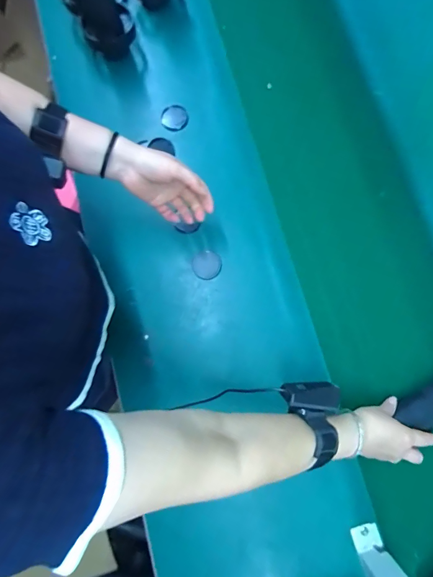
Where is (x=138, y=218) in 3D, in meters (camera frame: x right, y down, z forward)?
(-0.140, -0.124, 0.631)

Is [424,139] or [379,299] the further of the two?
[424,139]

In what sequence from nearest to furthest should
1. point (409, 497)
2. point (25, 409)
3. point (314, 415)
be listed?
point (25, 409) → point (314, 415) → point (409, 497)

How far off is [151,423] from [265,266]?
40.2 cm

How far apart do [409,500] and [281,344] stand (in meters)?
0.303

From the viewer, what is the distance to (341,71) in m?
0.682

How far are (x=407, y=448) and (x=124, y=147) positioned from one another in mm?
548

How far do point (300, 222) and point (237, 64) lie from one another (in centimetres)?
35.8

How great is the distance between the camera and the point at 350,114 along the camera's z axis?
681mm

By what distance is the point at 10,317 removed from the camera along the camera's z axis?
0.244 meters

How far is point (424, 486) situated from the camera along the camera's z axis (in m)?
0.546

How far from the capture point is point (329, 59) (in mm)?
685

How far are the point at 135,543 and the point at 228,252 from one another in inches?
32.53

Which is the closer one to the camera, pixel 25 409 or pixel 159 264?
pixel 25 409

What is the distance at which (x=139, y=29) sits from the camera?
2.390 ft

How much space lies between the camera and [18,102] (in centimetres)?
39.8

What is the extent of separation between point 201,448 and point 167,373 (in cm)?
26.8

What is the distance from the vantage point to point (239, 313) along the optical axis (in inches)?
24.16

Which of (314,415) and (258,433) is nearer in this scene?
(258,433)

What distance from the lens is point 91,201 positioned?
0.621 m

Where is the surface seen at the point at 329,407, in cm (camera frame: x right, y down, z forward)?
(13.6, 14.4, 42.6)

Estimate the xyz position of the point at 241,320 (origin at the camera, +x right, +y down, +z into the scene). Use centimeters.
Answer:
(4.3, 5.5, 61.1)

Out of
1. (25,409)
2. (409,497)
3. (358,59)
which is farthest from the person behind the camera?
(358,59)
